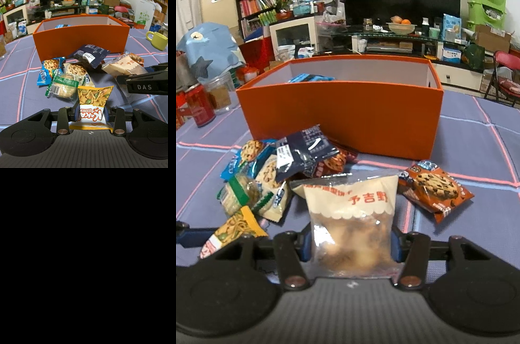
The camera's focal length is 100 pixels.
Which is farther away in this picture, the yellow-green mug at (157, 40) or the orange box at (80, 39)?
The yellow-green mug.
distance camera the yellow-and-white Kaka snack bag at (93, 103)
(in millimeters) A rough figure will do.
~136 millimetres.
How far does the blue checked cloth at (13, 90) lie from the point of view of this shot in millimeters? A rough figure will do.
~214 millimetres.
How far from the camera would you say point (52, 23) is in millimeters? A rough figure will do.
~320 millimetres.
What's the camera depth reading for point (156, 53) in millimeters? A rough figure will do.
~329 millimetres.
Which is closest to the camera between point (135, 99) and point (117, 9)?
Point (135, 99).
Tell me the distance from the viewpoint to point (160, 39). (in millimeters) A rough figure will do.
~319 millimetres.
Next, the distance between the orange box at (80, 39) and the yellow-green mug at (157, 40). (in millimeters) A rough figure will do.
~396 millimetres.
